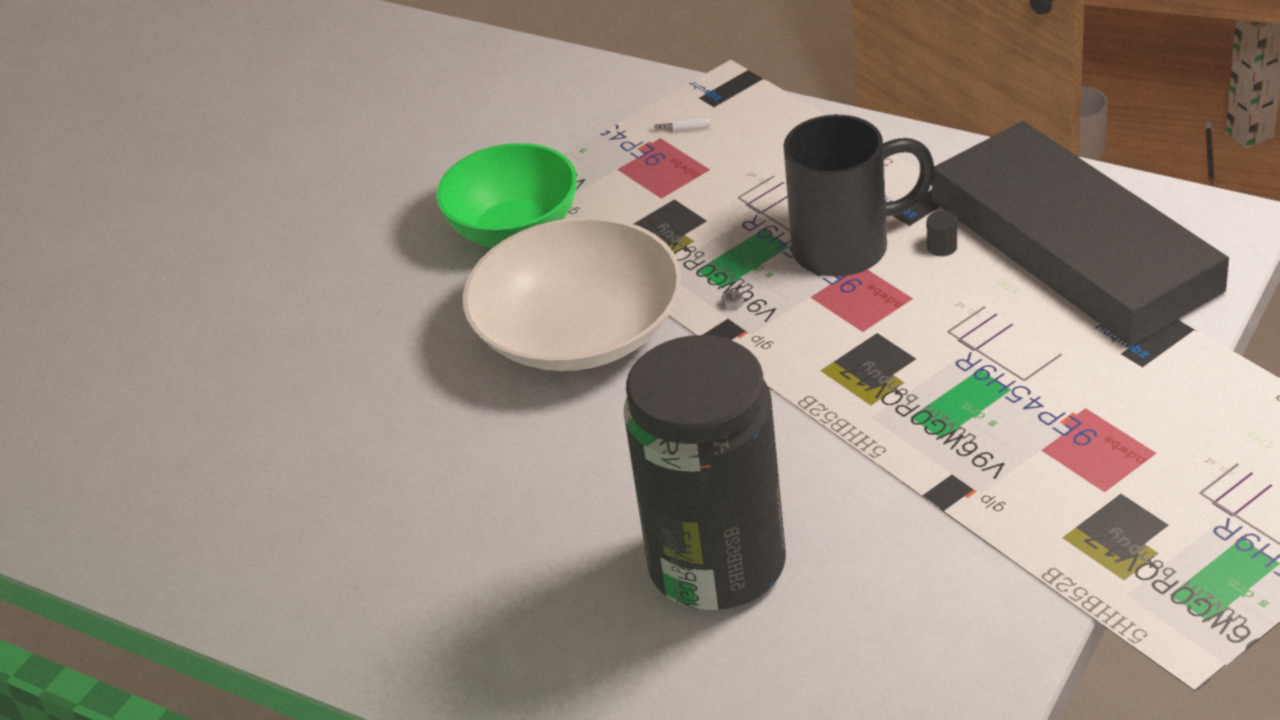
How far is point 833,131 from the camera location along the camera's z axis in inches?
57.05

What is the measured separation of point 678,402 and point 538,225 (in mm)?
342

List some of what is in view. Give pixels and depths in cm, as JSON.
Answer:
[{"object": "bowl", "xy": [506, 191], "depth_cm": 155.0}]

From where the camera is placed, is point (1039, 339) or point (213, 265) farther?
point (213, 265)

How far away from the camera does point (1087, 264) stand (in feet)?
4.553

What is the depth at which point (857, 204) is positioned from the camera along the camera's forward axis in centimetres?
141.5

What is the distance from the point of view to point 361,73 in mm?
1702

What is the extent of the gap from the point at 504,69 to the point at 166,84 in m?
0.275

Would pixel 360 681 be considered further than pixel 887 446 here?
No

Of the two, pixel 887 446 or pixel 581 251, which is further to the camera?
pixel 581 251

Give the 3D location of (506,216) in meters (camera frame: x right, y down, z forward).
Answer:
(-0.095, -0.102, 1.535)

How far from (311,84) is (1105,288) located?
0.667 metres

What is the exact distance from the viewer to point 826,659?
121.0 cm

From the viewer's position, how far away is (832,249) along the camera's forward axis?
1.437 metres

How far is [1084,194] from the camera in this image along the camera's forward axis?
1.441 m

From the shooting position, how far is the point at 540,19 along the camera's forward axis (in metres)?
3.244

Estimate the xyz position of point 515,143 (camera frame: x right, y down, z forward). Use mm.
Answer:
(-89, -155, 1543)

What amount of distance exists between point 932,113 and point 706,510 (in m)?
1.561
